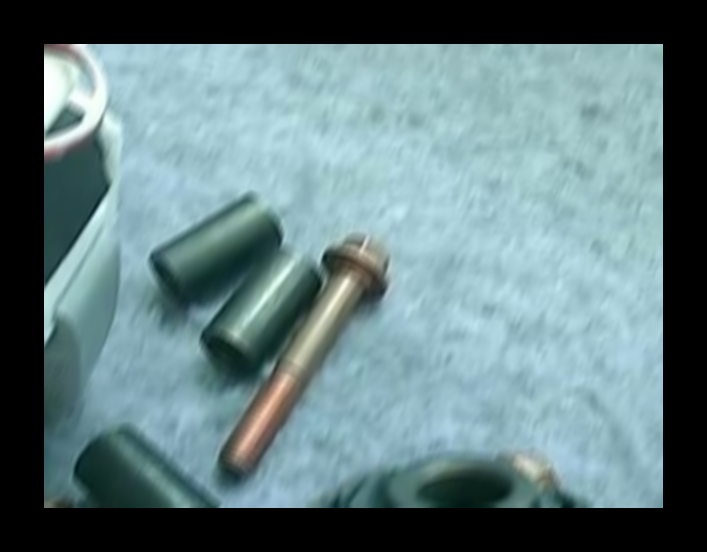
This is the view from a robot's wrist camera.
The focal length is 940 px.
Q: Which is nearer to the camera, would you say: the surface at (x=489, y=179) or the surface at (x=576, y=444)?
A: surface at (x=576, y=444)
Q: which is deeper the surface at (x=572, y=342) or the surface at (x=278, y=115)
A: surface at (x=278, y=115)
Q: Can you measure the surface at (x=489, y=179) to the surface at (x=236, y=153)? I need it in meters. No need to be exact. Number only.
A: 0.08
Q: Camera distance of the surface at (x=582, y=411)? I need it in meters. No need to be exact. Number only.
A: 0.25
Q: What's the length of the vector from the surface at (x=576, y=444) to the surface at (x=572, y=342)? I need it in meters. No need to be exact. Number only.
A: 0.03
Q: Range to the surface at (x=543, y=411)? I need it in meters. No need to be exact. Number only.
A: 0.25
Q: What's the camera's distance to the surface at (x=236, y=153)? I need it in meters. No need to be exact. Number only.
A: 0.32
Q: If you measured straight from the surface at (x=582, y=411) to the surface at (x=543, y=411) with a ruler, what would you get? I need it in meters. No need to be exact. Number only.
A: 0.01
